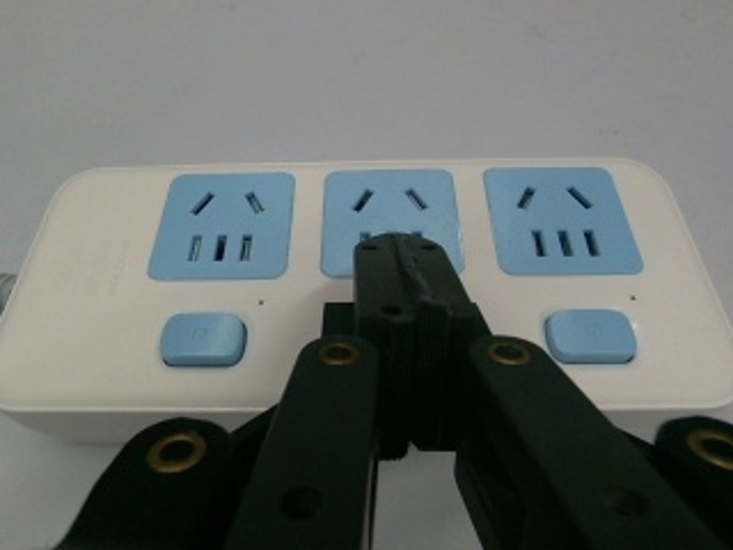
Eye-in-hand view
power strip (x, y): x=81, y=285
